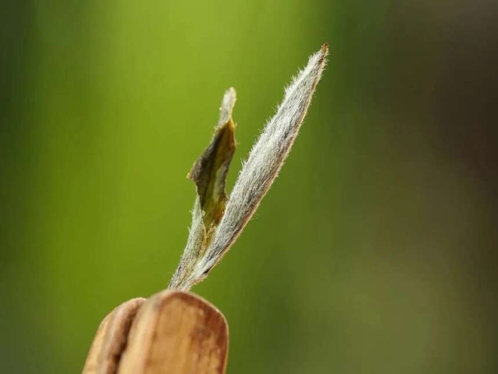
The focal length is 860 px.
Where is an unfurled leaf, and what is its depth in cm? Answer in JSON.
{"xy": [251, 174], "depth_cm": 8.6}
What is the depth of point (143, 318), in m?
0.07
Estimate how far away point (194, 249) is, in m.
0.09
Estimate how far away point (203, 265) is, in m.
0.09
